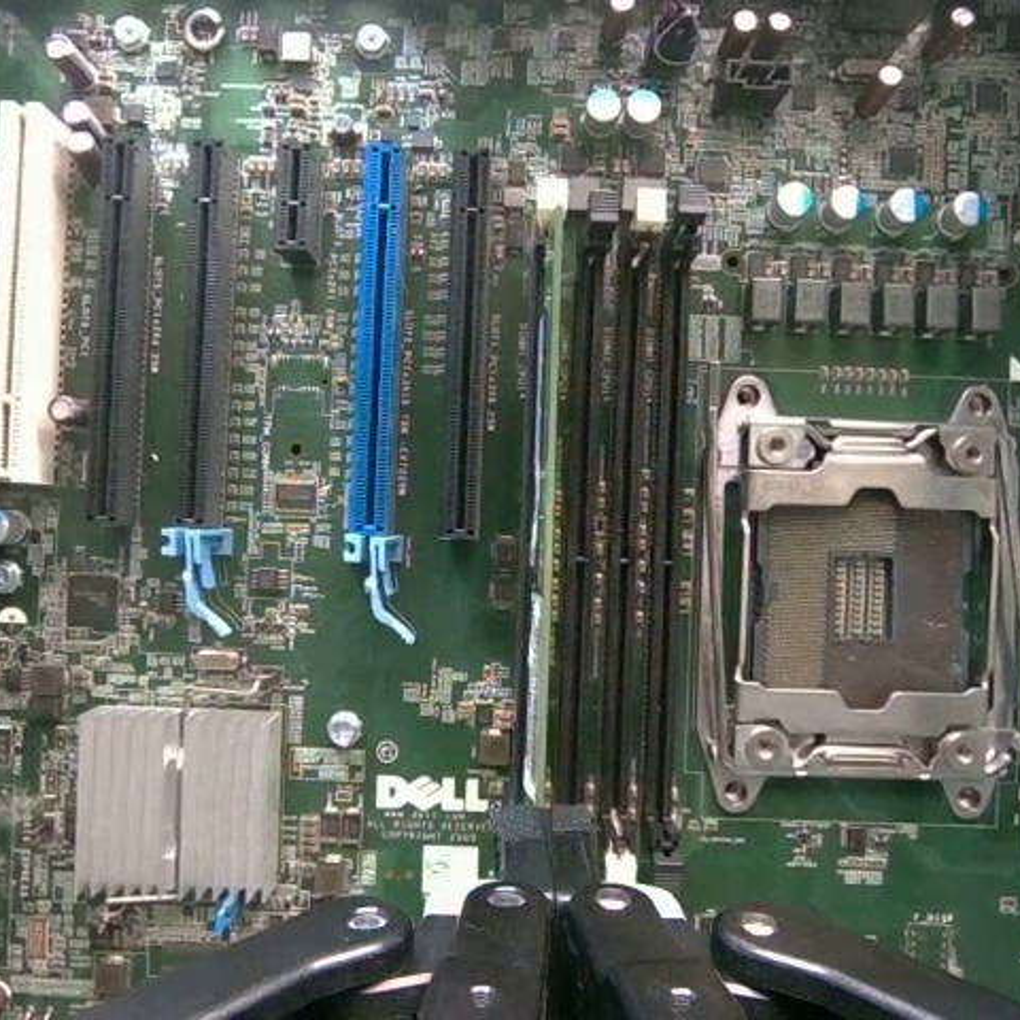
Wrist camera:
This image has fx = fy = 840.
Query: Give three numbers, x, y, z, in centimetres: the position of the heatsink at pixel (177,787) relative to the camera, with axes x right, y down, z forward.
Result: (-7.5, 6.2, 19.4)
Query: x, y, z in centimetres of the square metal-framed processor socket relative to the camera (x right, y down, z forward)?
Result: (8.7, 1.1, 20.0)
